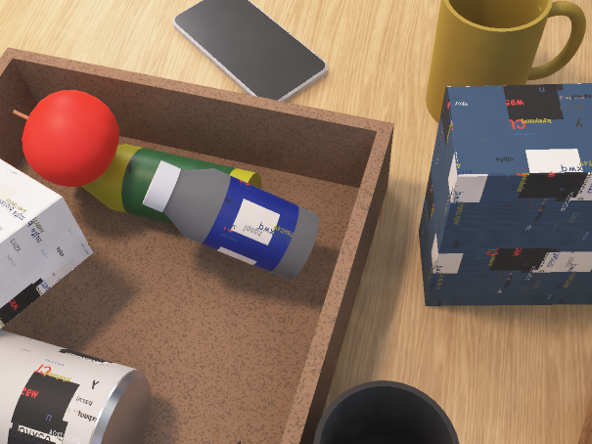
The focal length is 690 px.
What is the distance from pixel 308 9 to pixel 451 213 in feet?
1.10

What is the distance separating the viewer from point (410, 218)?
519mm

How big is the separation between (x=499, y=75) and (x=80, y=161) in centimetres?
29.6

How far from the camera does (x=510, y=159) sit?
35.1 centimetres

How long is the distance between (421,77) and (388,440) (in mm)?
308

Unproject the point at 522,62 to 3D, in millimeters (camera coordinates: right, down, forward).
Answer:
(160, -113, 492)

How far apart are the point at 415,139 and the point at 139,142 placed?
22.4cm

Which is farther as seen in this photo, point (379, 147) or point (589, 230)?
point (379, 147)

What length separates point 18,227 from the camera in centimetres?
39.7

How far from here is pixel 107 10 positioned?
657 millimetres

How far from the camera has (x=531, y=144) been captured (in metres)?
0.35

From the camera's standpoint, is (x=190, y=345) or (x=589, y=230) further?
(x=190, y=345)

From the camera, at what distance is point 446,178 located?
1.252ft

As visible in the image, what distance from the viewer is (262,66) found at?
596mm

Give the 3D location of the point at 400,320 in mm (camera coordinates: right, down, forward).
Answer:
(72, 67, 476)

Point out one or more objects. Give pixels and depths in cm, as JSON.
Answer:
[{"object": "mug", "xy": [495, 48], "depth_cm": 47.4}, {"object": "phone", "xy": [250, 46], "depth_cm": 61.0}, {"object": "bottle", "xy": [235, 218], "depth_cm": 42.6}]

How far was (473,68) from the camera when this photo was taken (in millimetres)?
495

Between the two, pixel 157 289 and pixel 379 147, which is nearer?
pixel 379 147
